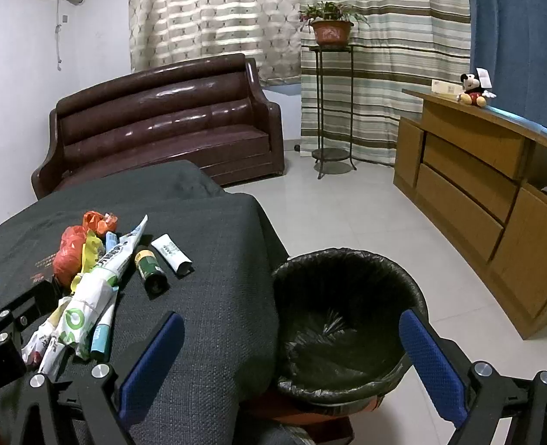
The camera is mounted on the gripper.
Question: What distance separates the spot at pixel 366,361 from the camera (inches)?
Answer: 12.1 inches

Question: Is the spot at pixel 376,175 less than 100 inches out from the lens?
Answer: yes

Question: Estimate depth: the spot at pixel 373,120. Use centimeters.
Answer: 183.1 centimeters

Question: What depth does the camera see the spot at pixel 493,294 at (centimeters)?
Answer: 77.5 centimeters

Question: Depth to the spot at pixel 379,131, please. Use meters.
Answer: 1.861 meters

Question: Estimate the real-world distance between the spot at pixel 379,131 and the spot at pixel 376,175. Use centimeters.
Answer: 36.1 centimeters

